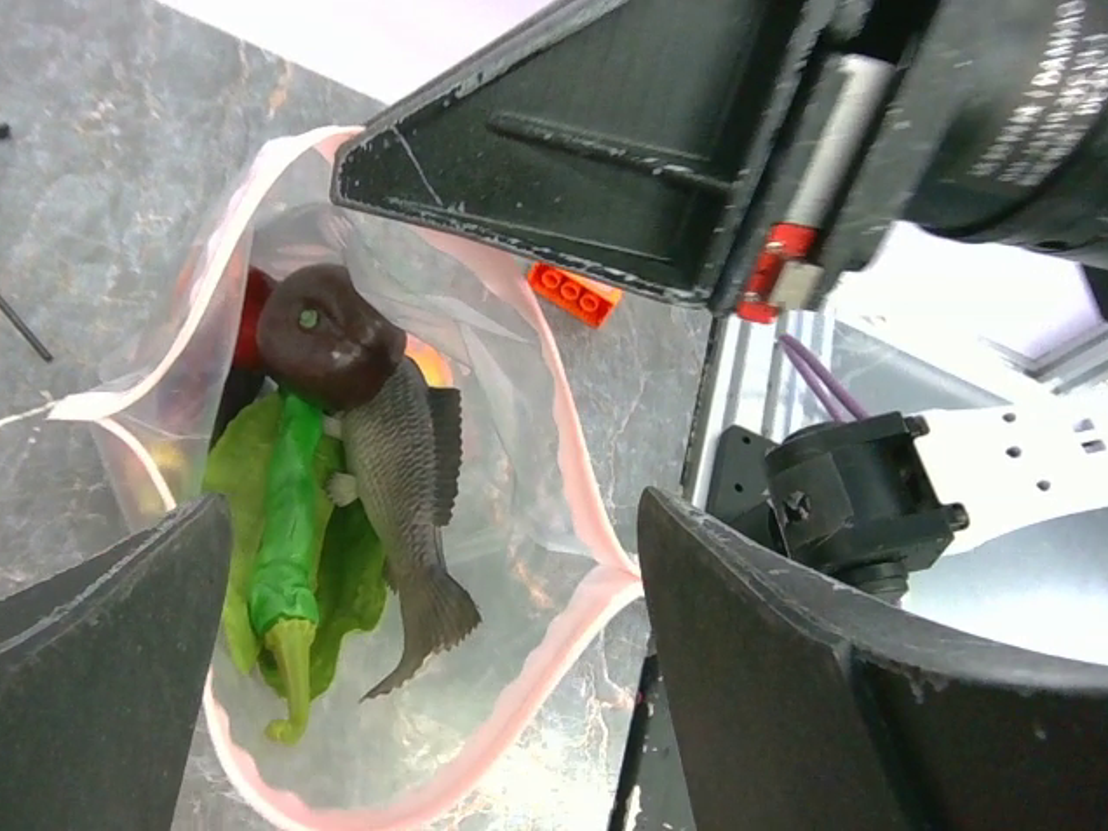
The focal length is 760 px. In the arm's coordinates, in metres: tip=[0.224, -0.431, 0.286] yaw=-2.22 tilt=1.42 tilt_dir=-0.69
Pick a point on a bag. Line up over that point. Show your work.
Bag: pixel (396, 753)
Going straight down, the gripper lands at: (320, 723)
Offset right in the image ≈ 0.040 m
Offset up in the image ≈ -0.013 m
Image right, in the arm's axes = (cos(yaw), sin(yaw)) = (cos(-2.22), sin(-2.22)) = (-0.605, -0.797)
Image up, in the arm's axes = (-sin(yaw), cos(yaw)) = (0.797, -0.605)
Move = offset right × image right + offset up × image up = 0.040 × (-0.605, -0.797) + (-0.013) × (0.797, -0.605) = (-0.035, -0.024) m
Target = tip + move = (0.224, -0.431) + (-0.035, -0.024) = (0.189, -0.455) m
Distance to move = √((-0.035)² + (-0.024)²) = 0.042 m
Lined up before the move (within 0.02 m)? 0.042 ≥ 0.02, so no
